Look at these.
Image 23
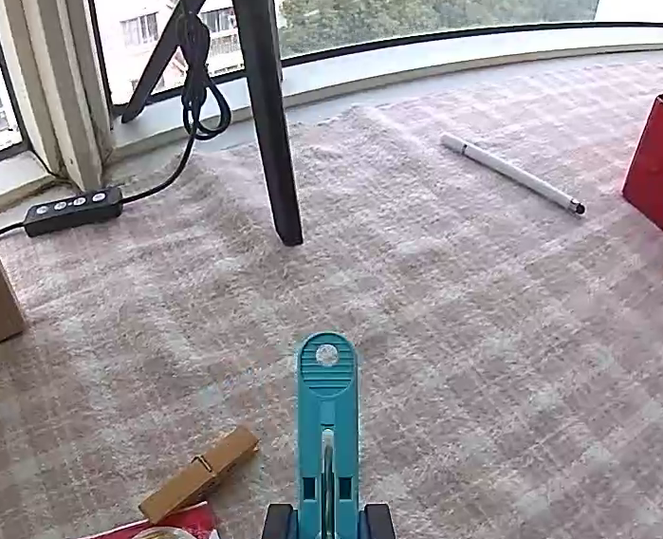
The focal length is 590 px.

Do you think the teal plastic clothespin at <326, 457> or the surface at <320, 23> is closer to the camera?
The teal plastic clothespin at <326, 457> sits closer.
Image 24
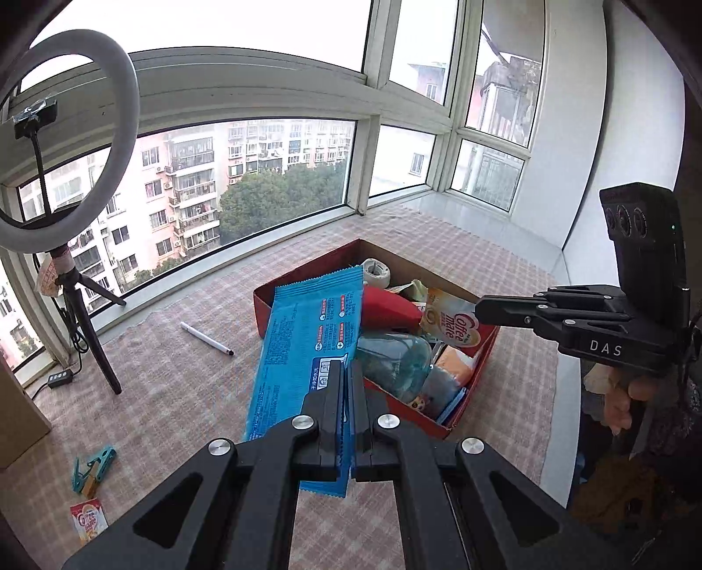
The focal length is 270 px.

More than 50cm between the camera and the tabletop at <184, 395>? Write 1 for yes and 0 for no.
0
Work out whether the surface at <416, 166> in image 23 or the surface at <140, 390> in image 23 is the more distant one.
That would be the surface at <416, 166> in image 23.
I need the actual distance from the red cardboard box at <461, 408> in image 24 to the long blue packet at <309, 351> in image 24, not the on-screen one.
I'd say 19.7cm.
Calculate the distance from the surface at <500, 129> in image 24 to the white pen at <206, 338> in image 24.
About 149.8cm, straight-line.
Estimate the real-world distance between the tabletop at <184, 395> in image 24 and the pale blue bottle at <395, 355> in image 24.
28.1cm
